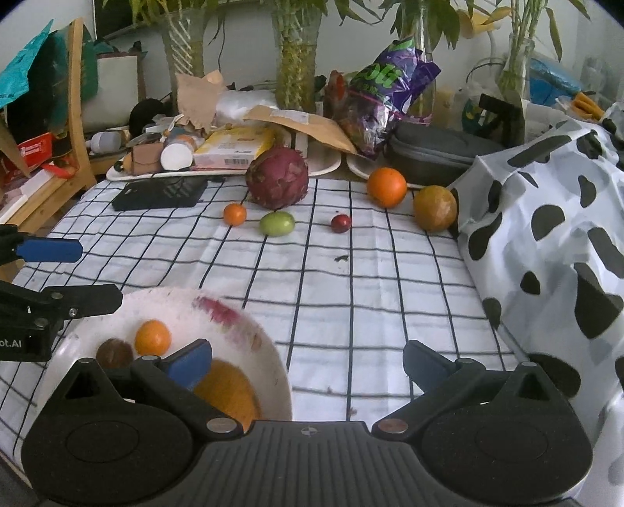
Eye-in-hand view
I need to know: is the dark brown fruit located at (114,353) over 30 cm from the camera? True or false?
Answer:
false
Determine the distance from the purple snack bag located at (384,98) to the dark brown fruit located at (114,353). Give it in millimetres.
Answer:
Estimated: 463 mm.
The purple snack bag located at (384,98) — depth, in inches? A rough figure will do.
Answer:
About 15 in from the camera.
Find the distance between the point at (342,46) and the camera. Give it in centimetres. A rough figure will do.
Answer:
77 cm from the camera.
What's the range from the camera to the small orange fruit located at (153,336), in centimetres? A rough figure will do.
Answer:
I'd estimate 19 cm.
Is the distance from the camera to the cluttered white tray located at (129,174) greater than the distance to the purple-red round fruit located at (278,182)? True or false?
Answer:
true
